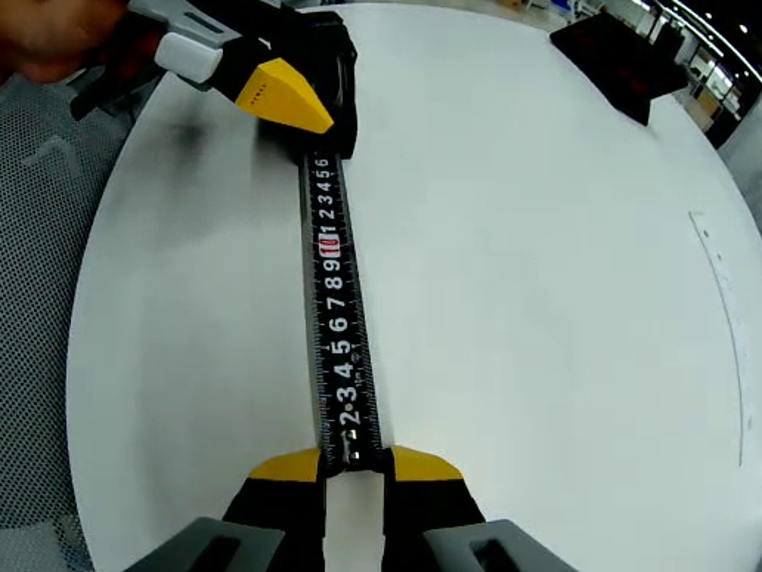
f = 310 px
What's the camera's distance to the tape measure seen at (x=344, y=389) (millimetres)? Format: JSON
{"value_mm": 114}
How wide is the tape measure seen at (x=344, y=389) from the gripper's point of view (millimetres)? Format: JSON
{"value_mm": 22}
